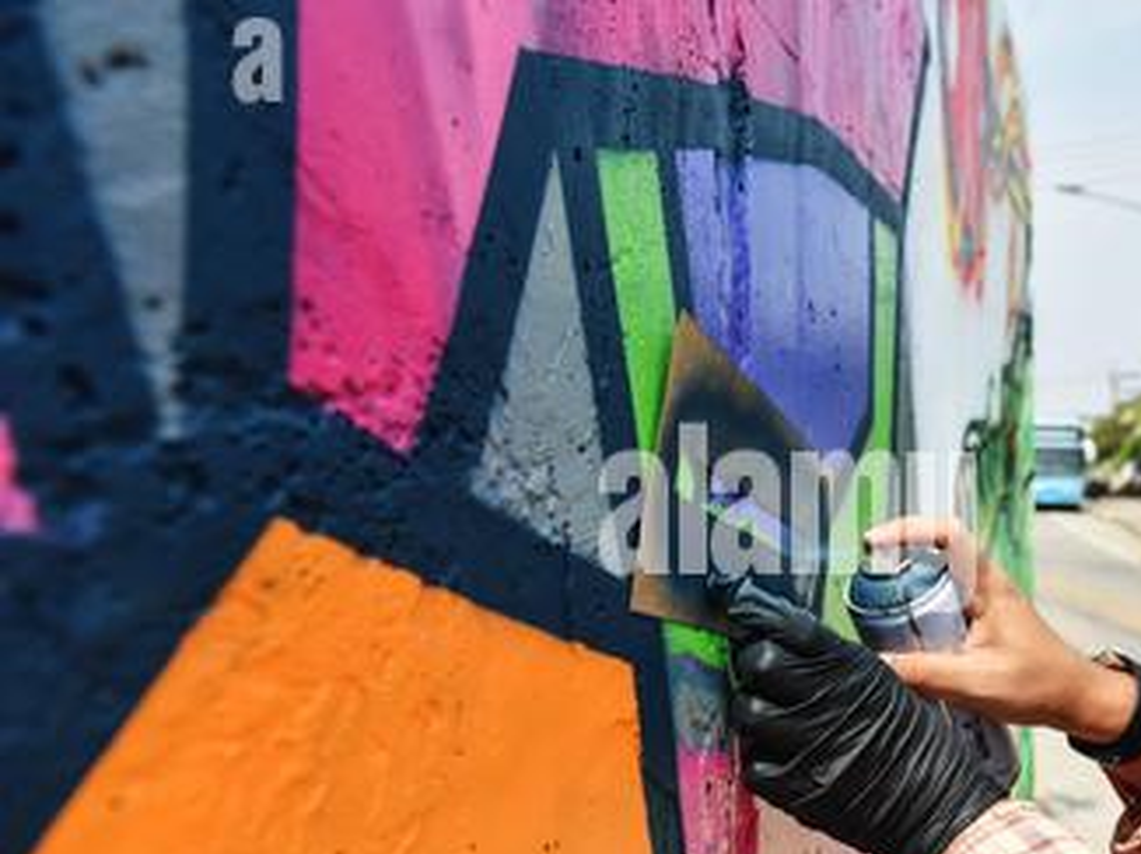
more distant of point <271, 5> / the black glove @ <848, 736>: the black glove @ <848, 736>
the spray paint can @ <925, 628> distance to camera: 1.284 metres
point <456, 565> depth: 0.963 metres
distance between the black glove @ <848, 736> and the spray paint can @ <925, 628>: 0.138 metres
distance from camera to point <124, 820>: 0.807 metres
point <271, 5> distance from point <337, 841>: 0.339 metres
